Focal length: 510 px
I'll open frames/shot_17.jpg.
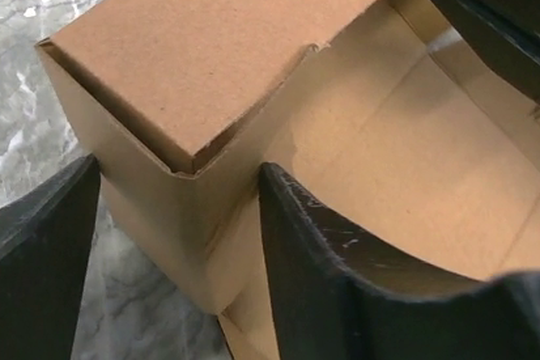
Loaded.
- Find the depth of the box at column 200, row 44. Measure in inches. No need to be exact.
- 5 inches.
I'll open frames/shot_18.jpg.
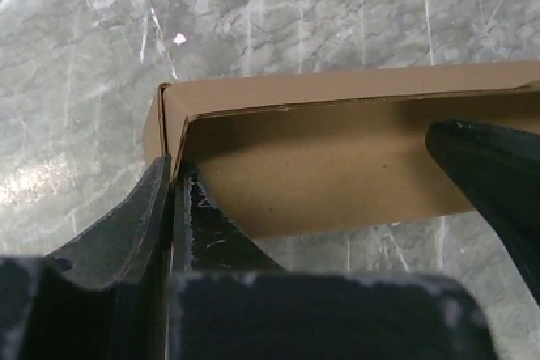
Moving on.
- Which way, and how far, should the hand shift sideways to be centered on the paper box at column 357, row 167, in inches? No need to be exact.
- 2 inches right.
